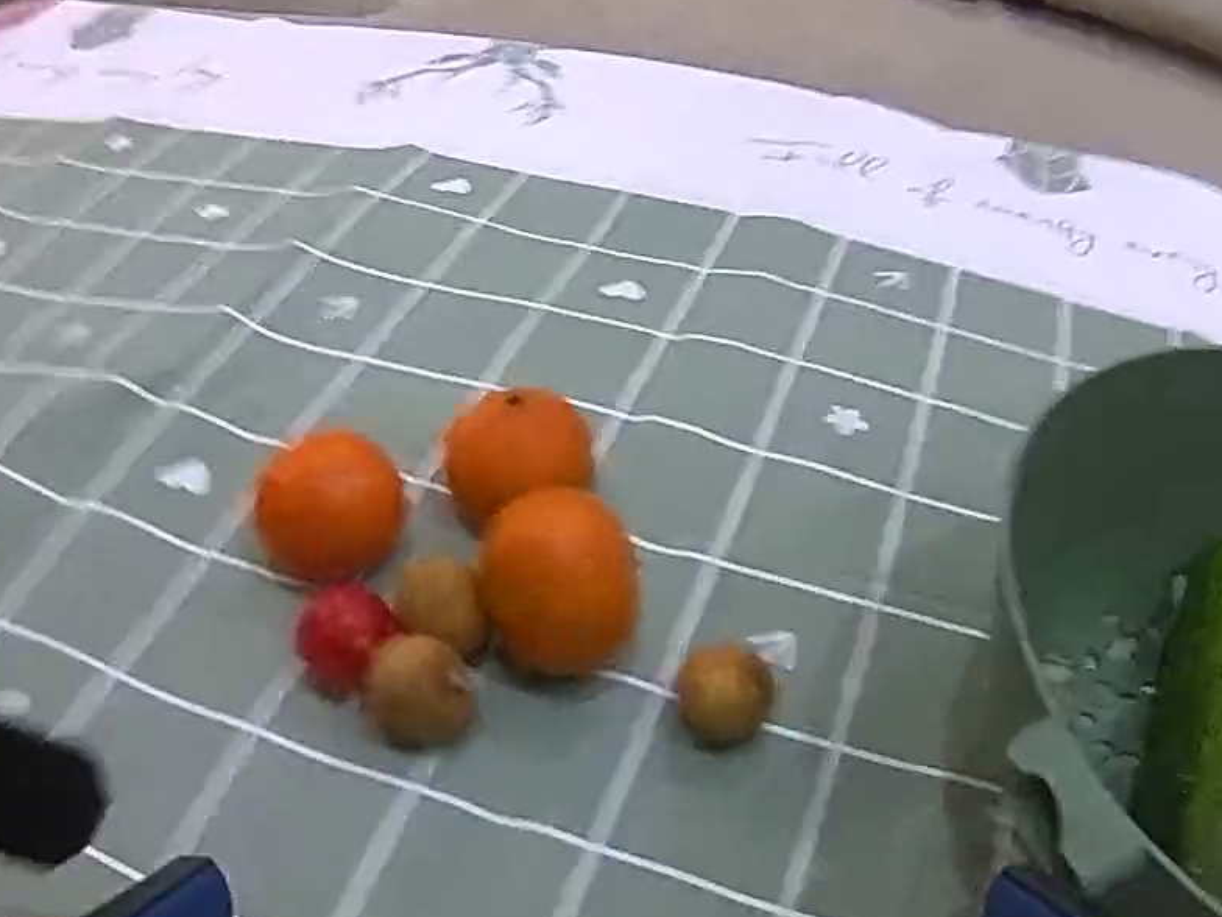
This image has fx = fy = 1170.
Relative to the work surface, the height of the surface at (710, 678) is 2 cm.
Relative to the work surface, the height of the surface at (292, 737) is 0 cm.
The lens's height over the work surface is 25 cm.
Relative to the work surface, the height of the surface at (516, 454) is 3 cm.
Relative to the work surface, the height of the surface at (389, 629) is 2 cm.
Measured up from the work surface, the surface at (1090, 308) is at 0 cm.
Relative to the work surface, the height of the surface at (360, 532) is 2 cm.
